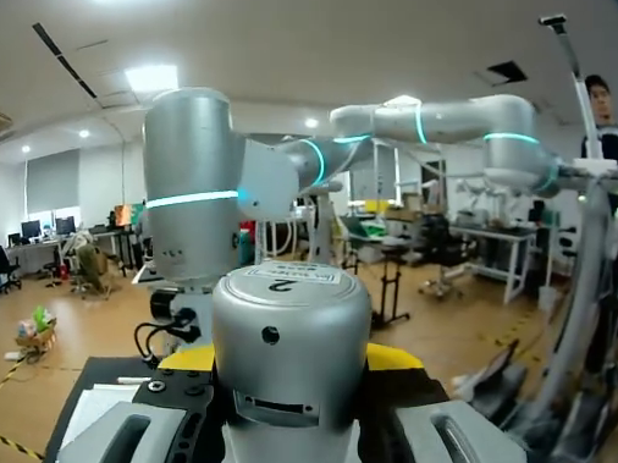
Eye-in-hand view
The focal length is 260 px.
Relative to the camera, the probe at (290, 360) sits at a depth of 0.06 m.
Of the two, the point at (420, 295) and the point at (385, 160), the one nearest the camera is the point at (420, 295).
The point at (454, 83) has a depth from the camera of 2.63 m.
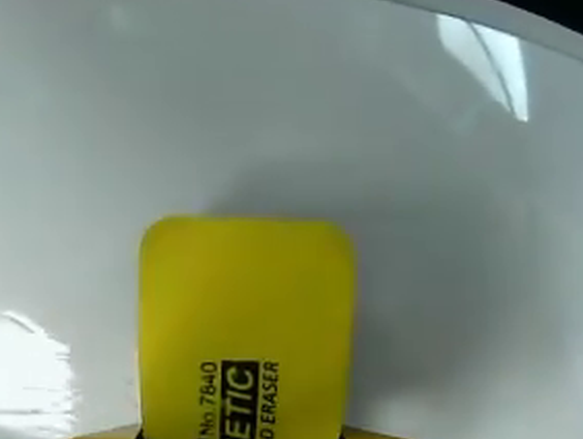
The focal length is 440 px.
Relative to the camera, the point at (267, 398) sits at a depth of 0.09 m.
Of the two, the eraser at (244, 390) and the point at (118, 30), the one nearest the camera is the eraser at (244, 390).
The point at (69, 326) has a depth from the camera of 0.13 m.
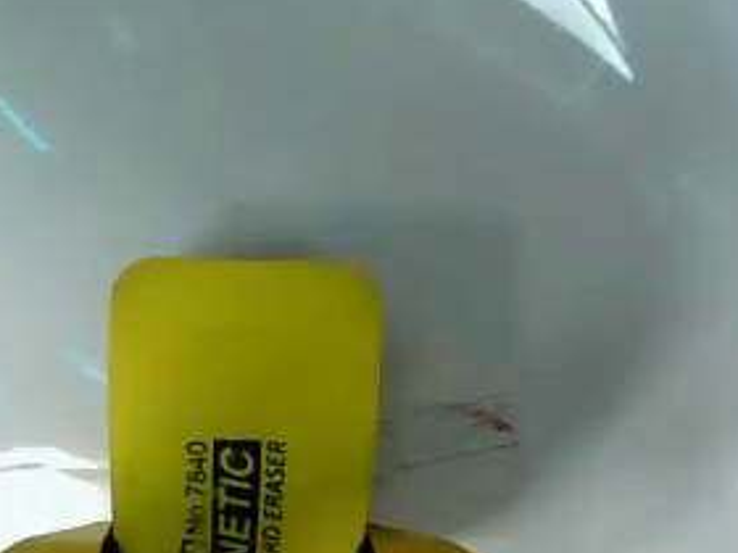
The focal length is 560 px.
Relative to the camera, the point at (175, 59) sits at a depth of 0.12 m.
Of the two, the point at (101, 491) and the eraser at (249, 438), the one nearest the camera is the eraser at (249, 438).
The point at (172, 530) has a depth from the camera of 0.08 m.
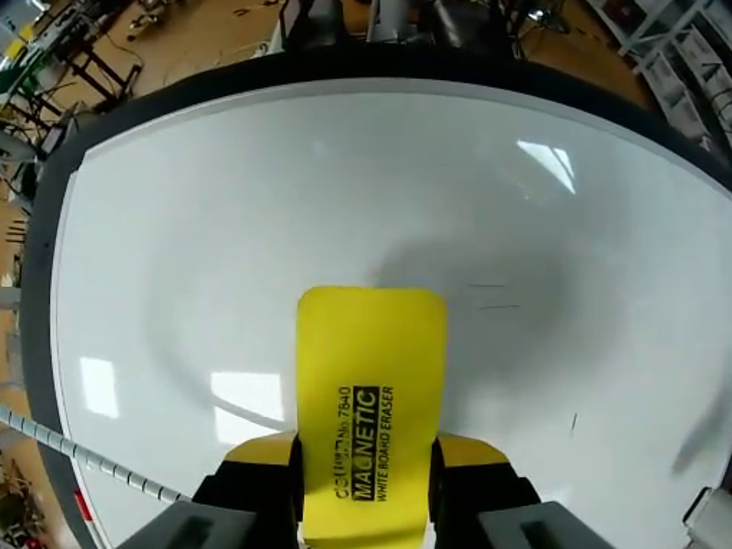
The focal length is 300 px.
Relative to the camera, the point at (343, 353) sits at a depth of 0.09 m.
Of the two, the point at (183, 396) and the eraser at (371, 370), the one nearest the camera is the eraser at (371, 370).
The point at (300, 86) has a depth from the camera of 0.19 m.
